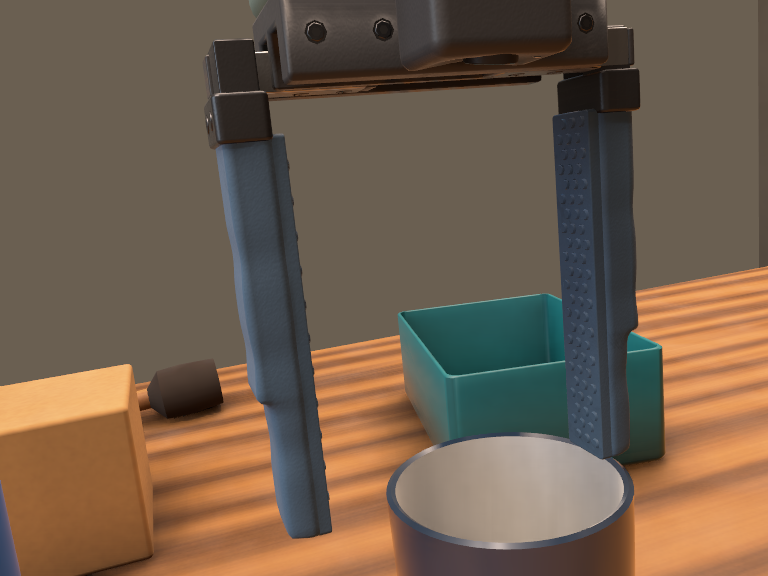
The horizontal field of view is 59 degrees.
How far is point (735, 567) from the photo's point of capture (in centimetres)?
31.7

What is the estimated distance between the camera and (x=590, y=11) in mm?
163

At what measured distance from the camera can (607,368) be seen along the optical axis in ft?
0.63

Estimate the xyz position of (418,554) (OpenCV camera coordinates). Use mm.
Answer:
(10, 80, 202)

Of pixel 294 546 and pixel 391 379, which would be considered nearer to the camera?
pixel 294 546

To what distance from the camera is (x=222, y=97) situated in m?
0.15

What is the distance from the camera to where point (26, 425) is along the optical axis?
347 mm

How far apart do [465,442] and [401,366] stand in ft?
1.41

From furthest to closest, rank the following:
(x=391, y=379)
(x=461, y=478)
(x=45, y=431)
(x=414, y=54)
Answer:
(x=391, y=379) → (x=45, y=431) → (x=461, y=478) → (x=414, y=54)

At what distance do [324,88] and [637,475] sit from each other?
0.34 metres

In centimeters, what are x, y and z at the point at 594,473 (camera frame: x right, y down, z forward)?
(7.5, 6.6, 23.9)

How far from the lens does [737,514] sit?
0.36 metres

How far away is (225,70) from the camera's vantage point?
14.8cm

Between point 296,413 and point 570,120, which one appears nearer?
point 296,413

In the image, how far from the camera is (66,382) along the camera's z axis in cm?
42.0

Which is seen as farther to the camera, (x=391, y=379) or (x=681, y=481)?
(x=391, y=379)

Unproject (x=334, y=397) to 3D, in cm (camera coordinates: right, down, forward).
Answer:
(-4.5, 10.0, 61.5)

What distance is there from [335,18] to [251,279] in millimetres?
60

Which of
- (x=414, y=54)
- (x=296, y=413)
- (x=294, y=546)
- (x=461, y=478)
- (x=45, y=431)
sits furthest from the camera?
(x=294, y=546)

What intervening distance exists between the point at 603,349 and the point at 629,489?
0.05 meters

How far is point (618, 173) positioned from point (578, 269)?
0.03 meters

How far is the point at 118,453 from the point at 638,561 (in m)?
0.27

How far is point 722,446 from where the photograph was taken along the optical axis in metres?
0.44
